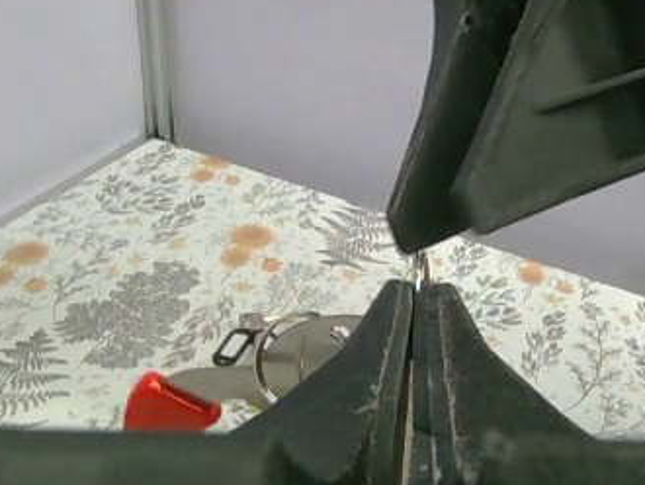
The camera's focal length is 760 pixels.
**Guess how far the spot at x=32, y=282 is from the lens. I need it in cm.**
76.5 cm from the camera.

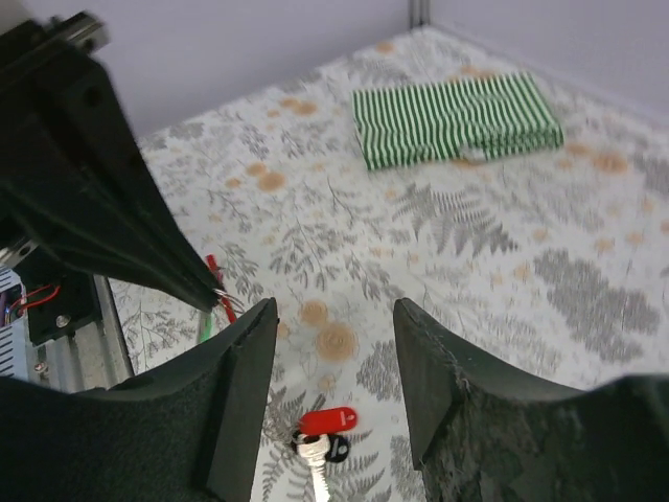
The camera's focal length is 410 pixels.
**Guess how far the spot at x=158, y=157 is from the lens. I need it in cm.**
62.7 cm from the camera.

